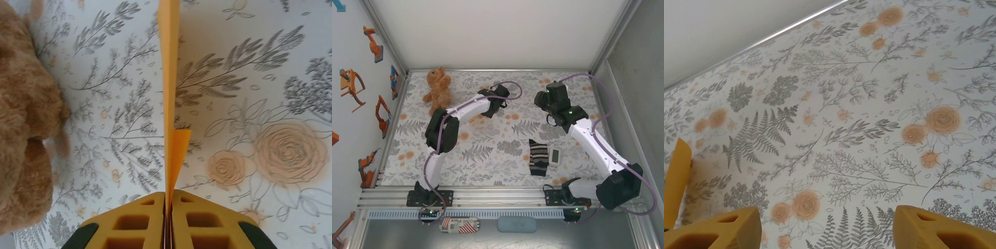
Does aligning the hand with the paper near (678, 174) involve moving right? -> No.
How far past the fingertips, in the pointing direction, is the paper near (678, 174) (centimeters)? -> 25.5 cm.
